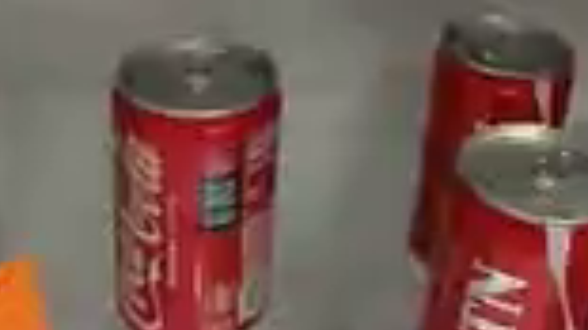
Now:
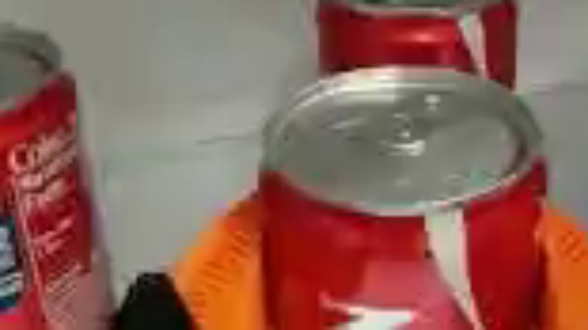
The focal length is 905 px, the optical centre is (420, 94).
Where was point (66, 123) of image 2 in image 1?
[275, 117]
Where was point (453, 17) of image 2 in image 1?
[532, 79]
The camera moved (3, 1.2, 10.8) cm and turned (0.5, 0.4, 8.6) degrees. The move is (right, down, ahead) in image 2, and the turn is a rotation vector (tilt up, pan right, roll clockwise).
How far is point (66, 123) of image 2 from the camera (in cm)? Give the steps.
Same point in image 1: (275, 117)
Lens distortion: small
Corrected for the turn = (275, 117) rotated by (-0.5, -0.4, -8.6) degrees = (274, 147)
Parallax in x = 274 − 66 = 208 px
Pixels from centre = 274 − 420 = -146 px
Depth = (focal length × move right − pixels from centre × move ahead) ÷ parallax = (905 × 3 − (-146) × 10.8) ÷ 208 = (2715 − (-1576.8)) ÷ 208 = 4291.8 ÷ 208 = 20.6 cm
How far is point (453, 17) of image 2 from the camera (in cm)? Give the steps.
Same point in image 1: (532, 79)
Lens distortion: small
Corrected for the turn = (532, 79) rotated by (-0.5, -0.4, -8.6) degrees = (523, 71)
Parallax in x = 523 − 453 = 70 px
Pixels from centre = 523 − 420 = 103 px
Depth = (focal length × move right − pixels from centre × move ahead) ÷ parallax = (905 × 3 − 103 × 10.8) ÷ 70 = (2715 − 1112.4) ÷ 70 = 1602.6 ÷ 70 = 22.9 cm
